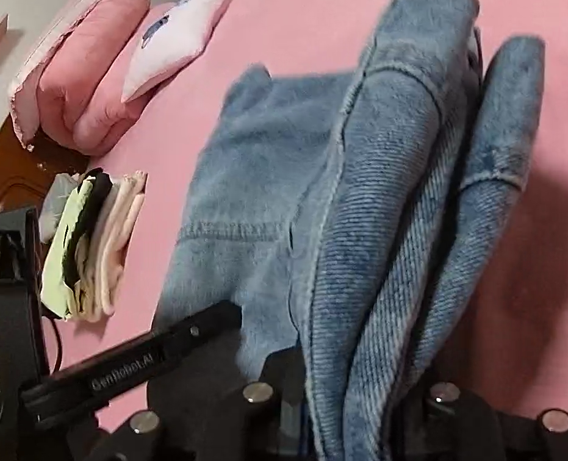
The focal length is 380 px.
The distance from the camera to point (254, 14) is 67.2 cm.
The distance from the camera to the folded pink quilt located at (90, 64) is 107.1 cm.
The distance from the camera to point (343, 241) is 8.3 cm.
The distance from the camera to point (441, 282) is 8.7 cm.
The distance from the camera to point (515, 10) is 18.8 cm.
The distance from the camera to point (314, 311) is 8.3 cm.
